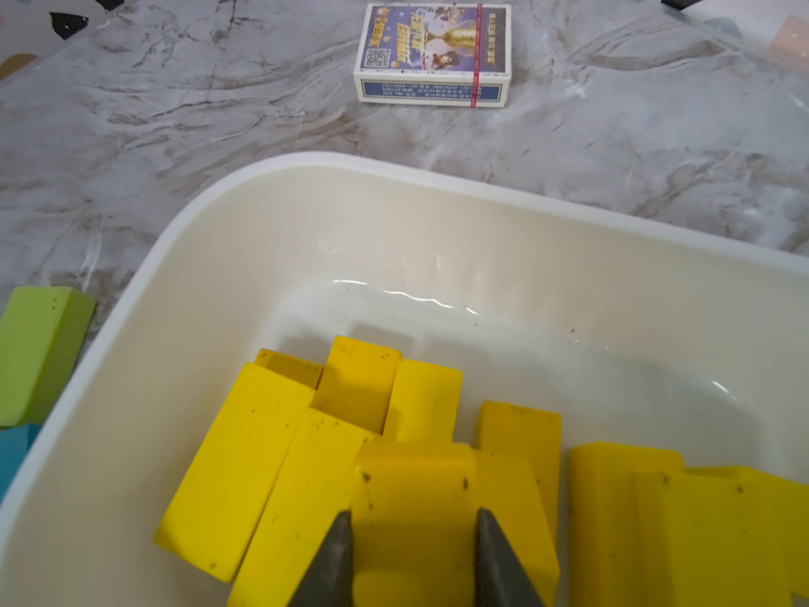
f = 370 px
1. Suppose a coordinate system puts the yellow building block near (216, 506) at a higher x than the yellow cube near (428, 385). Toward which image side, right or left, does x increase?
left
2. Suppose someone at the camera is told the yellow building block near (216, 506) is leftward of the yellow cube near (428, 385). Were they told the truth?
yes
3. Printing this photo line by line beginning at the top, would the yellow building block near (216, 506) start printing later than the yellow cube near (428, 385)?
yes
